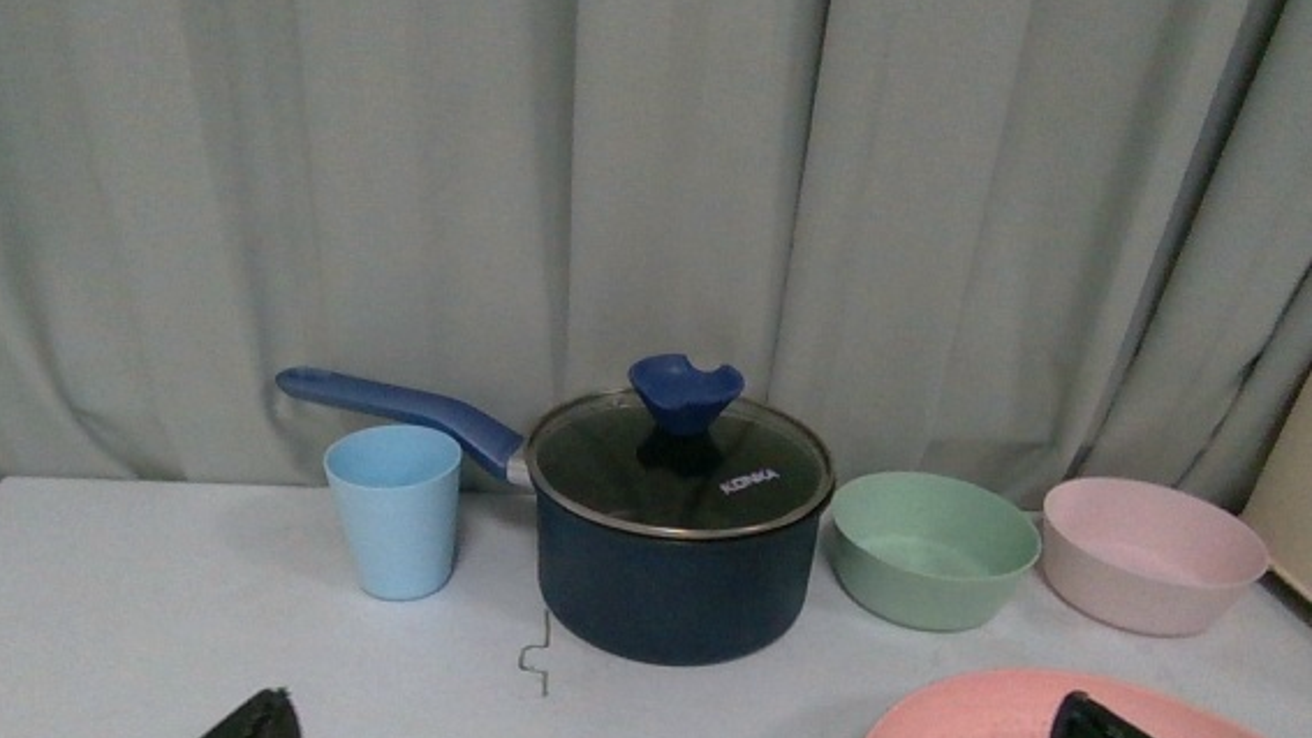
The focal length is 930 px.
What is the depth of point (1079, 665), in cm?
51.2
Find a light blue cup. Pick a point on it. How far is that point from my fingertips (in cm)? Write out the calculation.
Where the fingertips would meet: at (652, 698), depth ≈ 10.2 cm
Light blue cup: at (382, 491), depth ≈ 49.3 cm
Forward = object depth - fingertip depth = 49.3 - 10.2 = 39.1 cm
Right of the fingertips ≈ -10.9 cm
Down from the fingertips ≈ -2.8 cm
Straight-line distance = sqrt(forward^2 + right^2 + down^2) = sqrt(39.1^2 + (-10.9)^2 + (-2.8)^2) = 40.7 cm
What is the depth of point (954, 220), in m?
0.511
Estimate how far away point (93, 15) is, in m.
0.458
